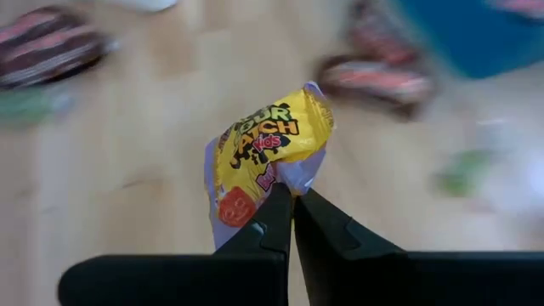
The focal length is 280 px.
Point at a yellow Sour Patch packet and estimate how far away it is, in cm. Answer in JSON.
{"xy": [267, 152], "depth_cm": 11.2}
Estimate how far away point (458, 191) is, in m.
0.208
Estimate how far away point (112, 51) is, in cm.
25.7
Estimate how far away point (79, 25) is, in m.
0.244
